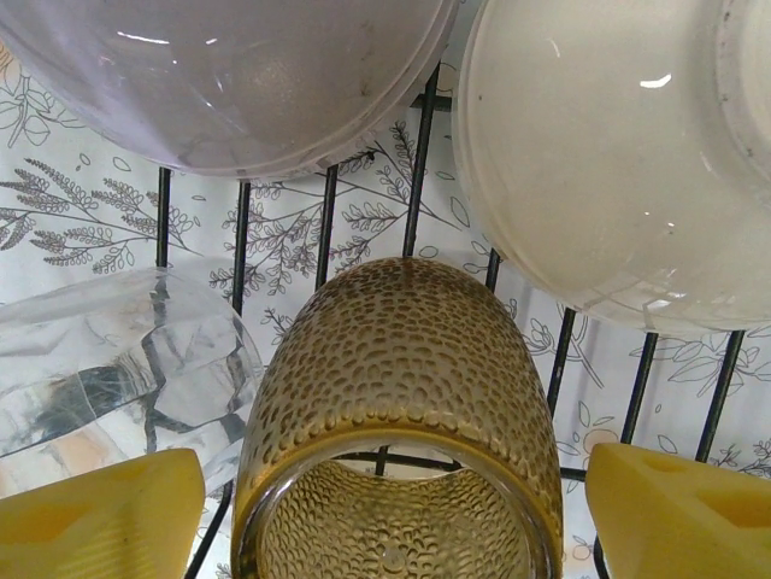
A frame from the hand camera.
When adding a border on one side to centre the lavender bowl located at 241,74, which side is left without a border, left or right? right
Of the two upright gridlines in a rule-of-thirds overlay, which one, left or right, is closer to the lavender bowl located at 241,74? left
